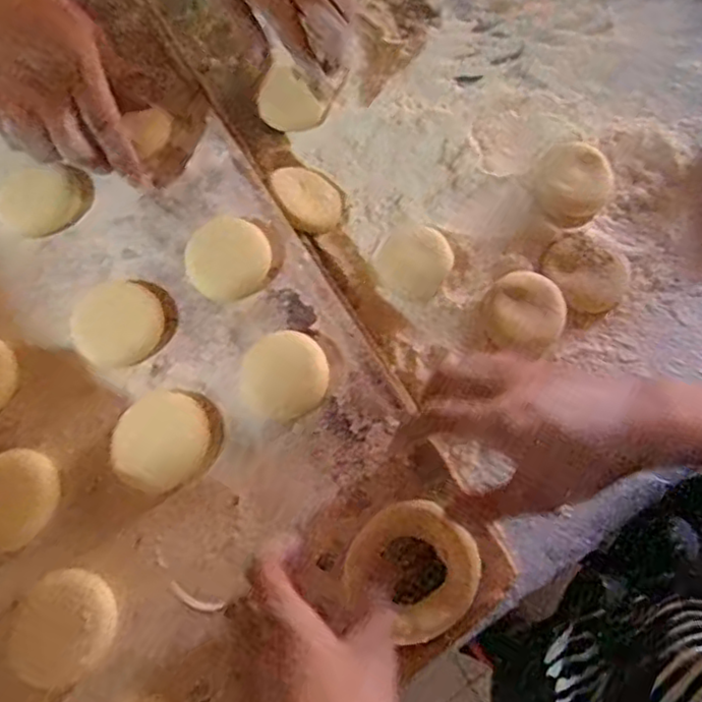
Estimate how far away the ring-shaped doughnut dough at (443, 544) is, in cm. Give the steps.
Endpoints: (360, 528), (466, 615)
Real size ≈ 8.7 cm
Size in the image = sqrt((466 - 360)^2 + (615 - 528)^2) = 137 px
Focal length ≈ 680 px
Depth = focal length * real size / size in the image = 680 * 8.7 / 137 = 43.2 cm
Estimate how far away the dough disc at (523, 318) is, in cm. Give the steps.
Endpoints: (480, 314), (567, 314)
Real size ≈ 7.0 cm
Size in the image = 567 - 480 = 87 px
Depth = focal length * real size / size in the image = 680 * 7.0 / 87 = 54.7 cm
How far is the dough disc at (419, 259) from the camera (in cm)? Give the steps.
Endpoints: (435, 228), (394, 295)
Real size ≈ 6.4 cm
Size in the image = sqrt((435 - 394)^2 + (295 - 228)^2) = 79 px
Depth = focal length * real size / size in the image = 680 * 6.4 / 79 = 55.1 cm
